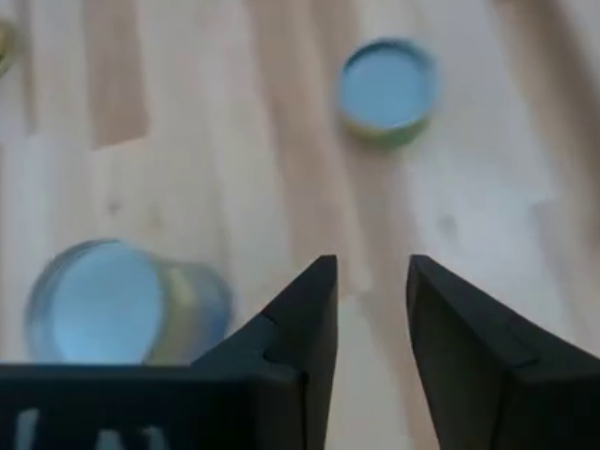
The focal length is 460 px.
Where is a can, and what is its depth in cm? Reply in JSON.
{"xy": [130, 308], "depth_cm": 20.3}
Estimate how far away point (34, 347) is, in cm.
20.2
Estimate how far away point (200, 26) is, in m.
0.360
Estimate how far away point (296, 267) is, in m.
0.301
